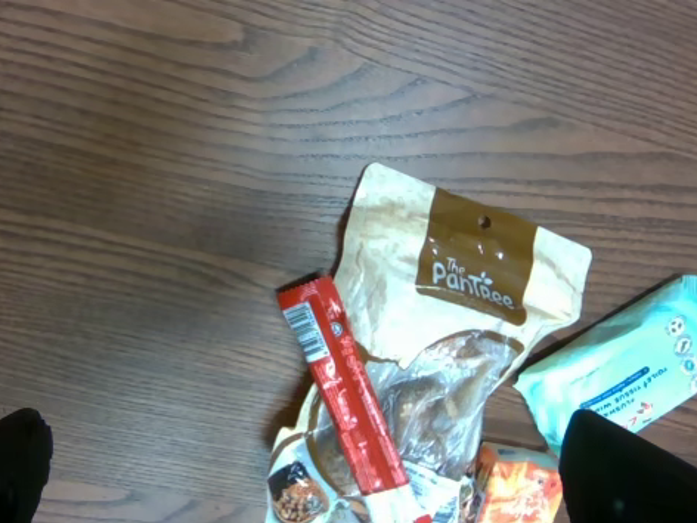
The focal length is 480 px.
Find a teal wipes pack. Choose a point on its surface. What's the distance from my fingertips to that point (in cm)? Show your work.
Where the fingertips would meet: pixel (294, 436), depth ~ 9.5 cm
Teal wipes pack: pixel (646, 359), depth ~ 29.3 cm
Ahead = object depth - fingertip depth = 29.3 - 9.5 = 19.8 cm
Right of the fingertips ~ 21.5 cm
Down from the fingertips ~ 2.3 cm
Total distance = sqrt(ahead**2 + right**2 + down**2) = sqrt(19.8**2 + 21.5**2 + 2.3**2) = 29.3 cm
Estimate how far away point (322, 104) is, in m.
0.259
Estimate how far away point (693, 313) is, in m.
0.294
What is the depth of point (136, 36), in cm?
24.1
